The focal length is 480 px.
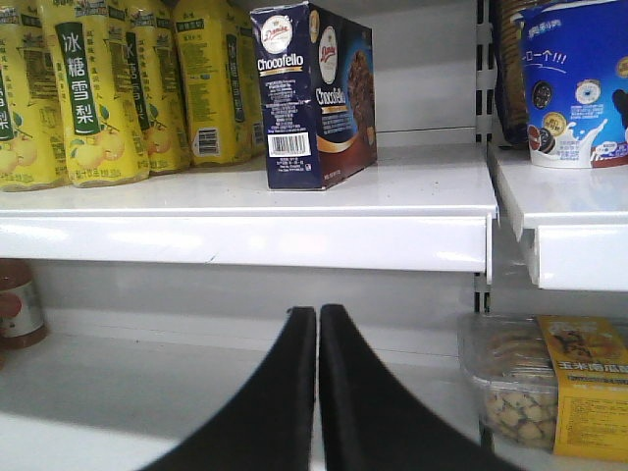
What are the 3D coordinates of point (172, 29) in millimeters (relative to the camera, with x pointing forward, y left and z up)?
(497, 145, 198)

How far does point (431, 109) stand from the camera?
0.58 metres

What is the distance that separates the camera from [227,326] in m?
0.75

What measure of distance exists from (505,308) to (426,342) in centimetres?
11.3

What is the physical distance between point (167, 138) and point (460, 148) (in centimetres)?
30.8

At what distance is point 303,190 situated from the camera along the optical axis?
1.111ft

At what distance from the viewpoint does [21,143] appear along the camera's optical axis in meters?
0.43

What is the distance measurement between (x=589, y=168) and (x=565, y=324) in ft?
0.93

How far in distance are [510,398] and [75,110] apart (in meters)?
0.49

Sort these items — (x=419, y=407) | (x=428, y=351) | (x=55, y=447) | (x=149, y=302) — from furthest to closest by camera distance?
(x=149, y=302)
(x=428, y=351)
(x=55, y=447)
(x=419, y=407)

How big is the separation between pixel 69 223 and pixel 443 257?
0.25 metres

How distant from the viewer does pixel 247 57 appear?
1.850 feet

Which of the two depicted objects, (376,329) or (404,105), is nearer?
(404,105)

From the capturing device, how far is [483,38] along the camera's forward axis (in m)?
0.55

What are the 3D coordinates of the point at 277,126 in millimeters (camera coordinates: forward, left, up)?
(327, 25, 65)

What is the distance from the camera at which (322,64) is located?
1.069 feet

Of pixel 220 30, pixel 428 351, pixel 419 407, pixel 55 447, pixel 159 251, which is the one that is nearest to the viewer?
pixel 419 407

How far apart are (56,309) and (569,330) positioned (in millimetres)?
814

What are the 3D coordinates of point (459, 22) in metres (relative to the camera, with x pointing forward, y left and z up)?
(0.548, -0.165, 0.227)

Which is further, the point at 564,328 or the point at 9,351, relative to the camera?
the point at 9,351

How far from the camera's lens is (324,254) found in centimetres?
27.2

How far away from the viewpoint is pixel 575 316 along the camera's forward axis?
0.58 metres

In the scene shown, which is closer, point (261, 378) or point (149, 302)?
point (261, 378)
